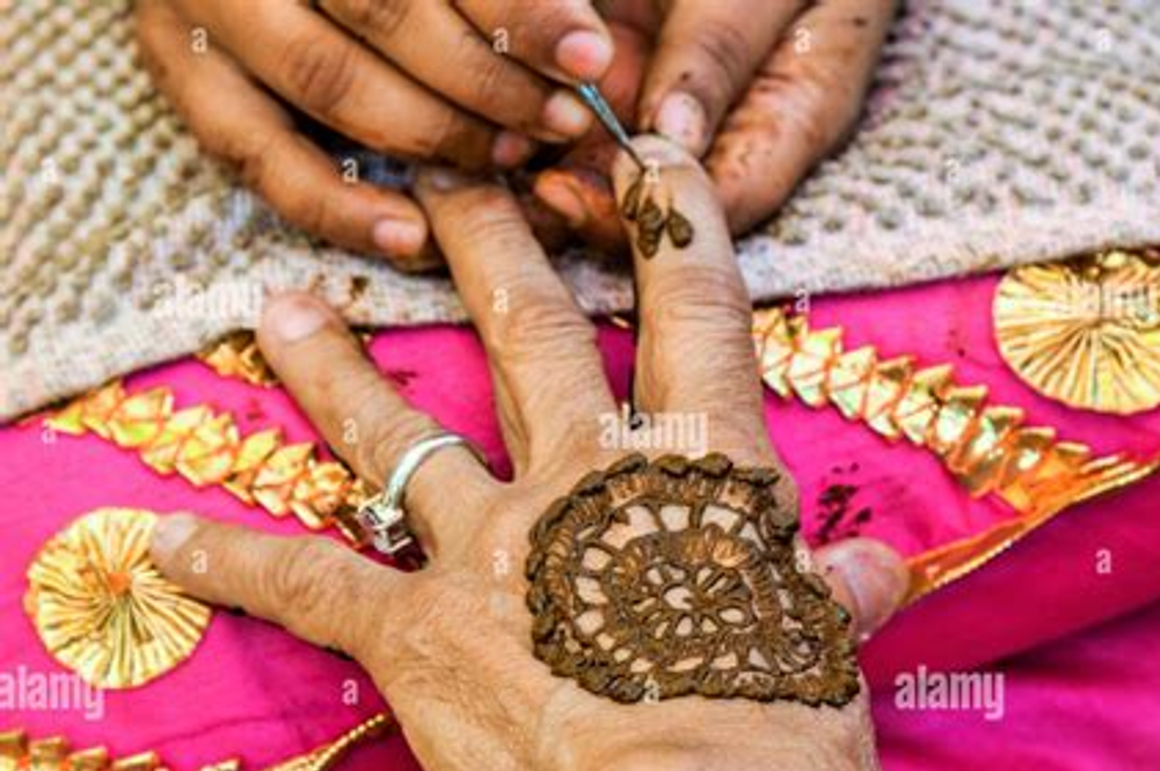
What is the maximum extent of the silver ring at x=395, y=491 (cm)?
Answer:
My estimate is 2.0 centimetres.
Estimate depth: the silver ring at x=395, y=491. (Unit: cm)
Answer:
Looks like 38.5 centimetres.
